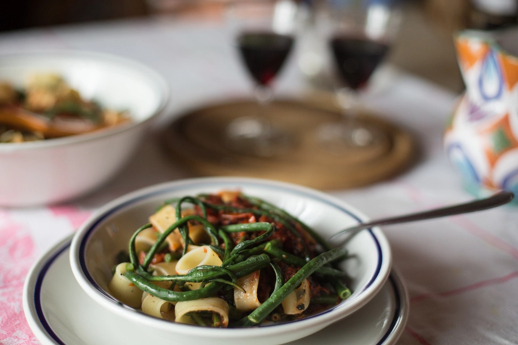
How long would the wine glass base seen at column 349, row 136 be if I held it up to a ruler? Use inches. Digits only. 3.2
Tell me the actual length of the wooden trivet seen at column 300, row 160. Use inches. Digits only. 10.7
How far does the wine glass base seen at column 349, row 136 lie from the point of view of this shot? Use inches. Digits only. 31.8
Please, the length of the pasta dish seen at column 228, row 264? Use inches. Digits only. 6.2
